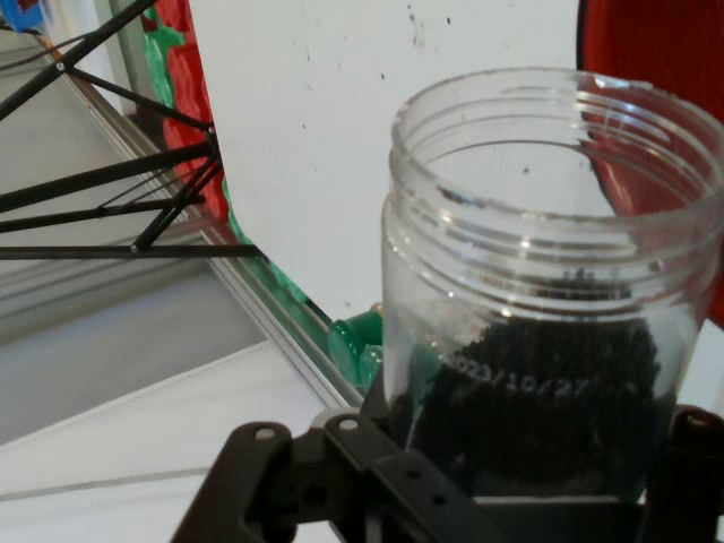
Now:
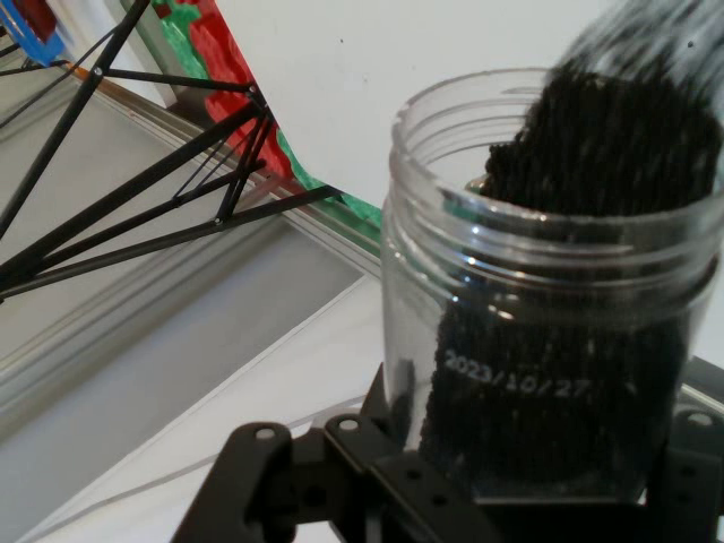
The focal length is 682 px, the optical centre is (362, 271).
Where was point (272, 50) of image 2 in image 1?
[237, 106]
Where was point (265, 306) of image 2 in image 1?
[159, 342]
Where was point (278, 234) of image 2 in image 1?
[196, 273]
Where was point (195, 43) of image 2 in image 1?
[170, 67]
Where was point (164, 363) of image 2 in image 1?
[34, 373]
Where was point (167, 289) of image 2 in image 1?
[64, 296]
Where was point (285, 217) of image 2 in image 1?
[209, 260]
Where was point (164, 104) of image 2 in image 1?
[122, 112]
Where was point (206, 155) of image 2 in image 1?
[151, 174]
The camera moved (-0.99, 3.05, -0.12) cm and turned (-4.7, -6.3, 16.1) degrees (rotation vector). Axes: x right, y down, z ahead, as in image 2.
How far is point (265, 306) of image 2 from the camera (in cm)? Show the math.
Match in image 1: (159, 342)
Lens distortion: small
Without the rotation = (159, 342) rotated by (4.7, 6.3, -16.1) degrees = (258, 327)
Shift in y = 327 - 306 = 21 px
Pixels from centre = 327 - 271 = 56 px
Depth = (focal length · move down - pixels from centre · move ahead) / shift = (682 · 3.05 - 56 · (-0.12)) / 21 = (2080.1 - (-6.72)) / 21 = 2086.82 / 21 = 99.4 cm
